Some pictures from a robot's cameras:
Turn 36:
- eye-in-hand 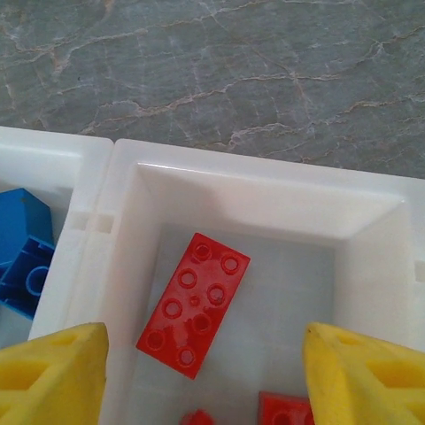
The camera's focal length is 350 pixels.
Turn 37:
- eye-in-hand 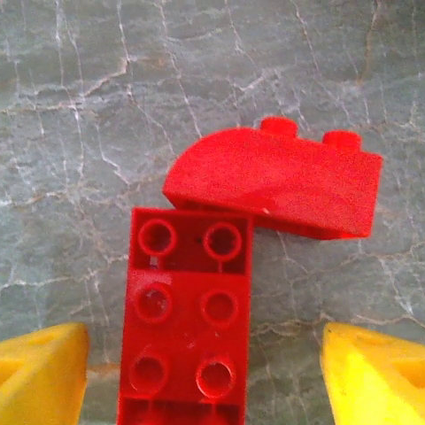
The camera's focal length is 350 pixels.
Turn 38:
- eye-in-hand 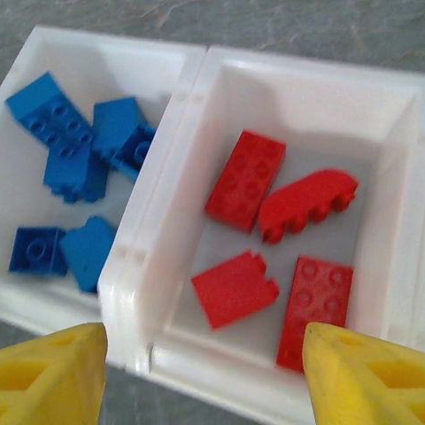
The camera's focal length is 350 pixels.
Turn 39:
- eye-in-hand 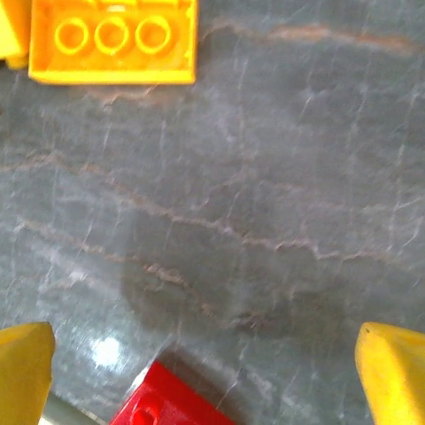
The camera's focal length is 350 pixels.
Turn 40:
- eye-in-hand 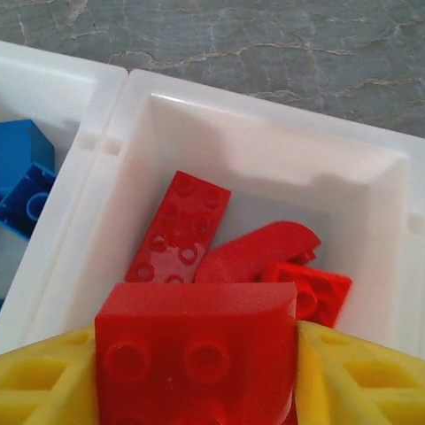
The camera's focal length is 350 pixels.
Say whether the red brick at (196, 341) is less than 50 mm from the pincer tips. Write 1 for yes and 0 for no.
1
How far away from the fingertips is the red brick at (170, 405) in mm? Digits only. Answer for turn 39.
45
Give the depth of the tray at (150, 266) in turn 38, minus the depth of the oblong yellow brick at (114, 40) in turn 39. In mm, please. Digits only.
28
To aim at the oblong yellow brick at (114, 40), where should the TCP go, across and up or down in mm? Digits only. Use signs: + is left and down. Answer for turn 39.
[35, -73]
